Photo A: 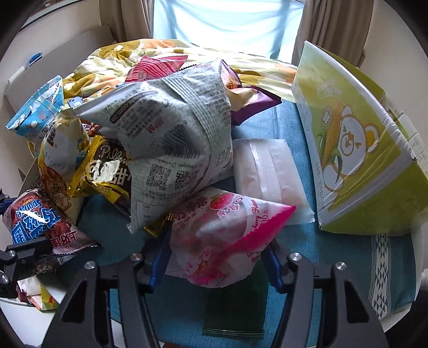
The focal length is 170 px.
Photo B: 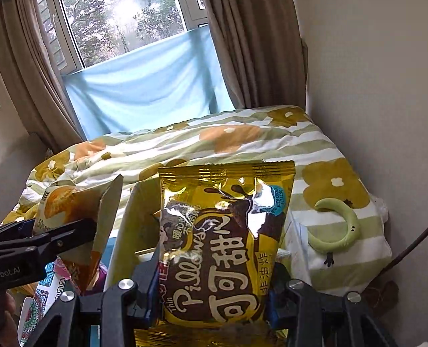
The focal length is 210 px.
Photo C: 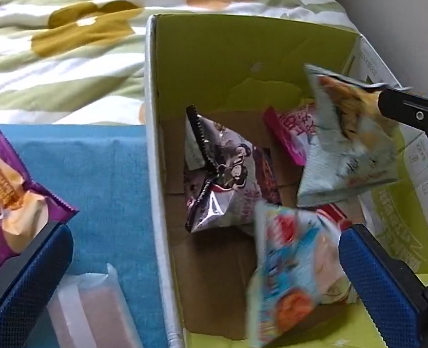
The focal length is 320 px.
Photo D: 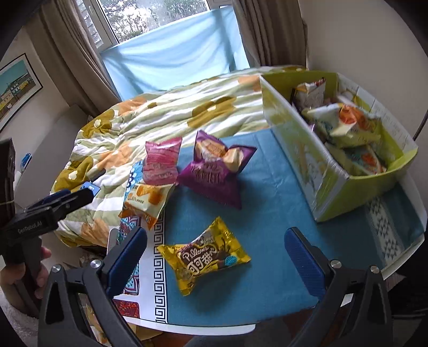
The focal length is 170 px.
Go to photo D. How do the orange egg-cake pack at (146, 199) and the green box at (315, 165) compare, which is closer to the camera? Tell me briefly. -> The green box is closer.
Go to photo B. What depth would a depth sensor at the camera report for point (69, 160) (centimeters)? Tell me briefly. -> It's roughly 107.8 cm from the lens.
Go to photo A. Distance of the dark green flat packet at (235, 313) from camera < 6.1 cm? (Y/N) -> N
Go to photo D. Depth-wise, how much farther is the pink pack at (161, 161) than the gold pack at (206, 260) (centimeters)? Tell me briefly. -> It's 11.0 cm deeper.
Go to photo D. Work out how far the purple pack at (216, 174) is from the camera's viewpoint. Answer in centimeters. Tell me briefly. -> Around 24.9 cm.
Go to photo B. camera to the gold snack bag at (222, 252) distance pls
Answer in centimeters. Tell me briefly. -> 7.9 cm from the camera.
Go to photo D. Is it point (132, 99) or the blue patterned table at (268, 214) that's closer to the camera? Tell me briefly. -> Should be the blue patterned table at (268, 214).
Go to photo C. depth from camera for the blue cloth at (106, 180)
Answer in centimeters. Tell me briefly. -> I'd say 30.1 cm.
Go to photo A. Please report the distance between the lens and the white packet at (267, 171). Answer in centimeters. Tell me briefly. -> I'd estimate 13.6 cm.
